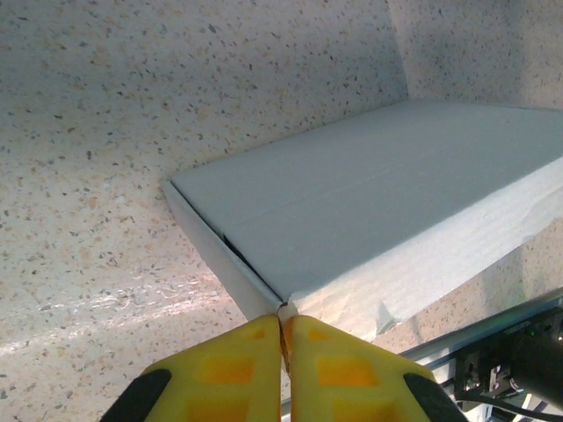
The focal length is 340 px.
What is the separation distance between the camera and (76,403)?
189 millimetres

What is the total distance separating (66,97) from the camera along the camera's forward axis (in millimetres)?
167

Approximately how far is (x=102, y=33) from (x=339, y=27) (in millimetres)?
147

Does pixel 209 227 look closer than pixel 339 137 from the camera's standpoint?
Yes

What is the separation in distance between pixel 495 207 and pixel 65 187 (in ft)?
0.65

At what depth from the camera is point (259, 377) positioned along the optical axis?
6.2 cm

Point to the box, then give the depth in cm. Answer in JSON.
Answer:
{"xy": [378, 202], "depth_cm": 13.1}

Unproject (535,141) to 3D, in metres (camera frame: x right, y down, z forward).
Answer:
(0.122, -0.033, 0.163)

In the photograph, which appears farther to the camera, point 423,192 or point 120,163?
point 120,163

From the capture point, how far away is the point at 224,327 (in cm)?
22.5

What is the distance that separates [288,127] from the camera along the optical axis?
0.734 ft

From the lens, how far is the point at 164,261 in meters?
0.20

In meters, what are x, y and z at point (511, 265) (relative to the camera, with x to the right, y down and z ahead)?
(0.251, 0.060, 0.370)

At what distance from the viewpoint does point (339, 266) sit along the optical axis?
0.10 meters

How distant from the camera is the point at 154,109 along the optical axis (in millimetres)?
186

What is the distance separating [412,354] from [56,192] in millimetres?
311

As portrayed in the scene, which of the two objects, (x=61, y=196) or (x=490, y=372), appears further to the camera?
(x=490, y=372)

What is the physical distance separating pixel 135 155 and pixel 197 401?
0.16 meters
